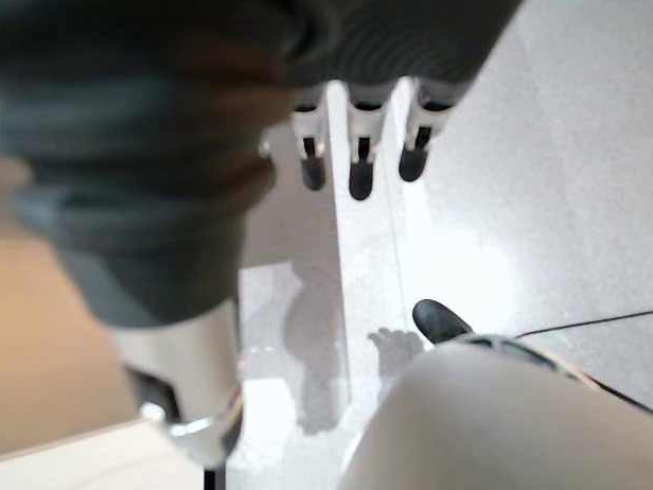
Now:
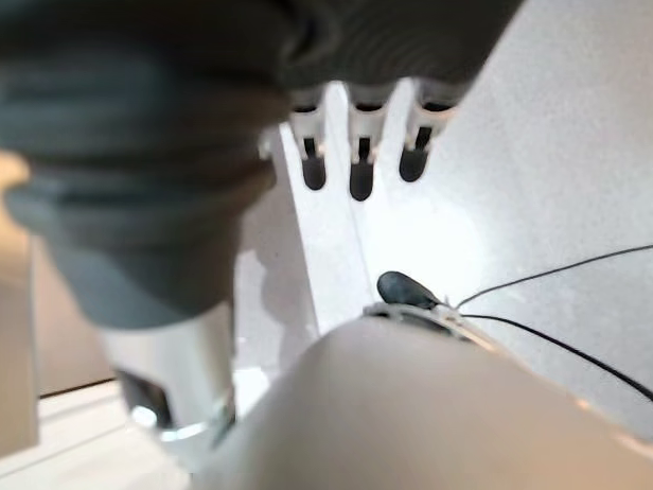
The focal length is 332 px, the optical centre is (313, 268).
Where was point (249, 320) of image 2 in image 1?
[276, 332]
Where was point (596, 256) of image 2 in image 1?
[650, 309]
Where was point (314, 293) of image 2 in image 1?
[345, 312]
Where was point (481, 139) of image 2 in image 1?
[535, 177]
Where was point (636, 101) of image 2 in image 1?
out of view
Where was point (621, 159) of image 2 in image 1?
out of view
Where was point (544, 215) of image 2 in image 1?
[597, 261]
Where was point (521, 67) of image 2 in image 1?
[582, 111]
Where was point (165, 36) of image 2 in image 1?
on the gripper
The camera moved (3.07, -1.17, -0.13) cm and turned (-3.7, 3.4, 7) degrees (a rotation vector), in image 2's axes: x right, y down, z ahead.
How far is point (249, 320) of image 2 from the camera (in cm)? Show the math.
In image 1: (276, 332)
Lens distortion: small
Without the rotation = (276, 332) rotated by (3.7, -3.4, -7) degrees = (263, 316)
Shift in x = 263 − 249 = 14 px
Pixels from centre = 263 − 313 = -50 px
Depth = (focal length × move right − pixels from centre × move ahead) ÷ shift = (332 × 3.07 − (-50) × (-0.13)) ÷ 14 = (1019.24 − 6.5) ÷ 14 = 1012.74 ÷ 14 = 72.3 cm
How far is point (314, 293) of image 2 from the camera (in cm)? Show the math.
In image 1: (345, 312)
Lens distortion: small
Without the rotation = (345, 312) rotated by (3.7, -3.4, -7) degrees = (329, 287)
Shift in x = 329 − 314 = 15 px
Pixels from centre = 329 − 313 = 16 px
Depth = (focal length × move right − pixels from centre × move ahead) ÷ shift = (332 × 3.07 − 16 × (-0.13)) ÷ 15 = (1019.24 − (-2.08)) ÷ 15 = 1021.32 ÷ 15 = 68.1 cm
